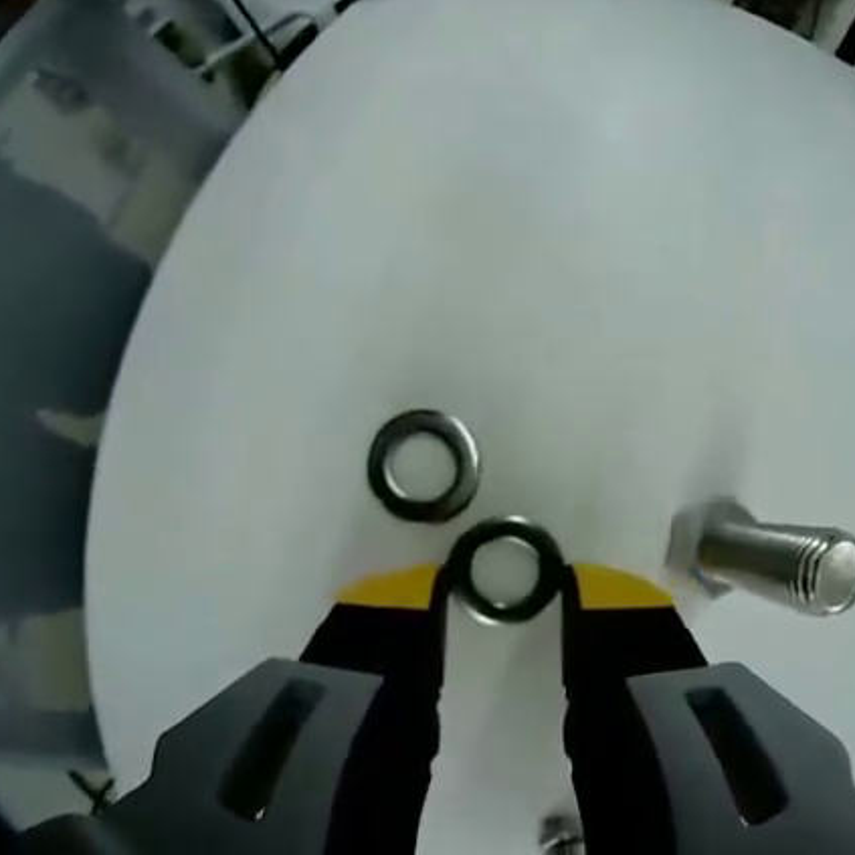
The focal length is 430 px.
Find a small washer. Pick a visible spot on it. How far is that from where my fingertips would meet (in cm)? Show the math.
Where the fingertips would meet: at (504, 574), depth: about 12.5 cm
Small washer: at (407, 425), depth: about 13.1 cm
Ahead = object depth - fingertip depth = 13.1 - 12.5 = 0.6 cm
Right of the fingertips: about -3.0 cm
Down from the fingertips: about -4.7 cm
Straight-line distance = sqrt(ahead^2 + right^2 + down^2) = sqrt(0.6^2 + (-3.0)^2 + (-4.7)^2) = 5.6 cm
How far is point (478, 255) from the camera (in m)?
0.146
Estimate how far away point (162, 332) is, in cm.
14.7
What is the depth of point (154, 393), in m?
0.141
